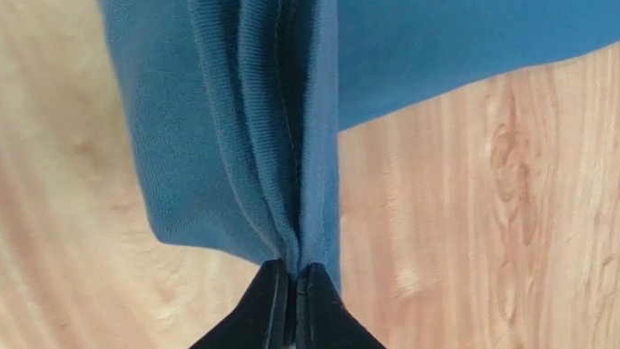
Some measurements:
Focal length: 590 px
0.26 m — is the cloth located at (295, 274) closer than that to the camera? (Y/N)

Y

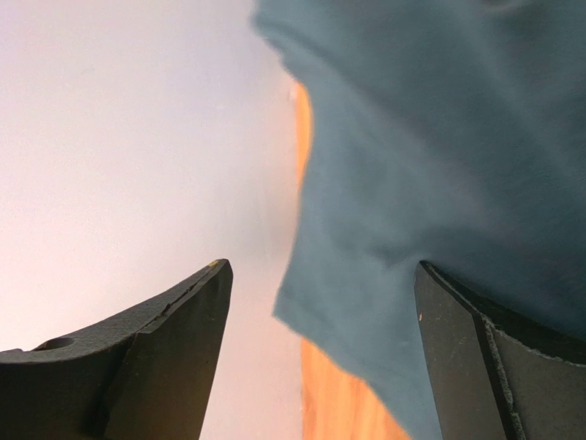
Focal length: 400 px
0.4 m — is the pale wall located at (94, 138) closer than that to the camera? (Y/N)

Y

